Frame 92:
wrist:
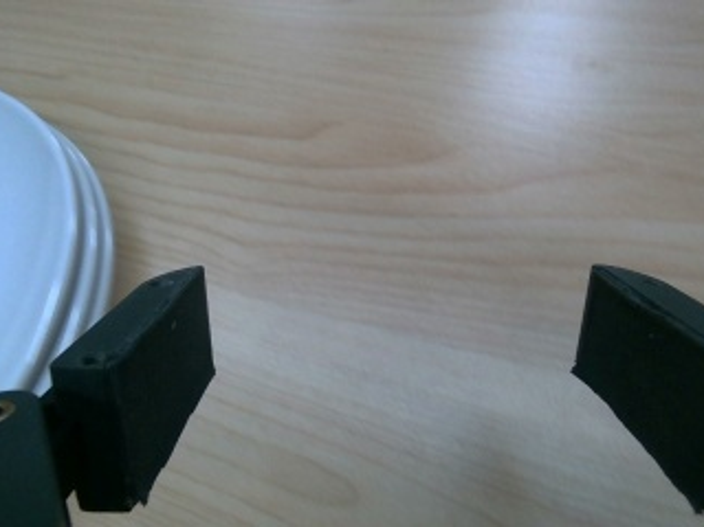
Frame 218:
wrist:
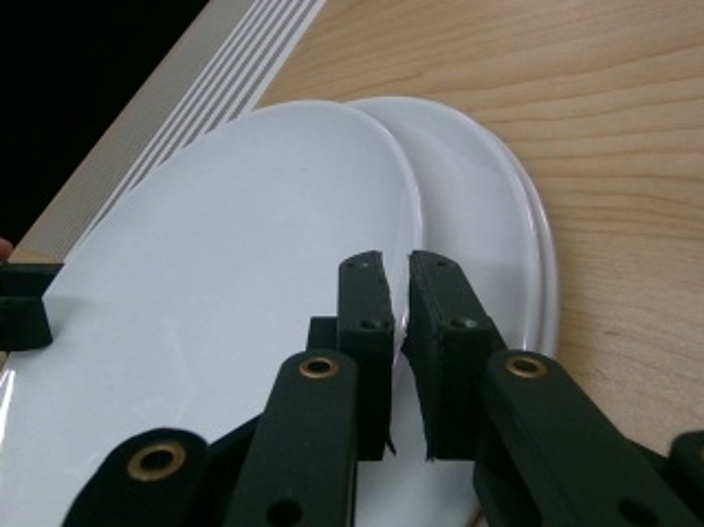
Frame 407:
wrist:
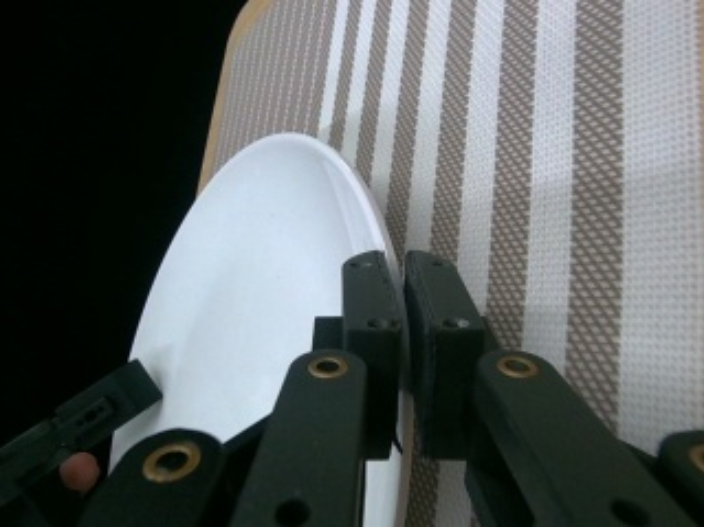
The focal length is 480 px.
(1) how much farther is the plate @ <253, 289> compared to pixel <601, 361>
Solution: ~0.113 m
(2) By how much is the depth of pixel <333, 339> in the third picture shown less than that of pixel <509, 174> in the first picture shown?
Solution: 0.090 m
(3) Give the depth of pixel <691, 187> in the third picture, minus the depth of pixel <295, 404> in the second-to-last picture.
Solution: 0.030 m
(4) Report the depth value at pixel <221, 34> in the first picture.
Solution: ~0.237 m
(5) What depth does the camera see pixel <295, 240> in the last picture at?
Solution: ~0.191 m
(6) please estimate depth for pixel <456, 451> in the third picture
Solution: ~0.080 m
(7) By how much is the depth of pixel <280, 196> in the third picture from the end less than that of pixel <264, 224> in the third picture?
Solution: 0.029 m
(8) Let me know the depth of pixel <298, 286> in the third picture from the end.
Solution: ~0.160 m
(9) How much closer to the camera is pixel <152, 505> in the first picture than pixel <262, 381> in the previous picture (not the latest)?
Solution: 0.040 m
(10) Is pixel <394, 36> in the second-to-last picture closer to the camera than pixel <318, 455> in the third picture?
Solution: nope
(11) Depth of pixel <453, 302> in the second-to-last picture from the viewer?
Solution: ~0.082 m
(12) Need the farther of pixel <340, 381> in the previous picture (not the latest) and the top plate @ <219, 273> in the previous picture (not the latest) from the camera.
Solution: the top plate @ <219, 273> in the previous picture (not the latest)
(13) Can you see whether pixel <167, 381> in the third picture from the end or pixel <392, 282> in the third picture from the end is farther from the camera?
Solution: pixel <392, 282> in the third picture from the end
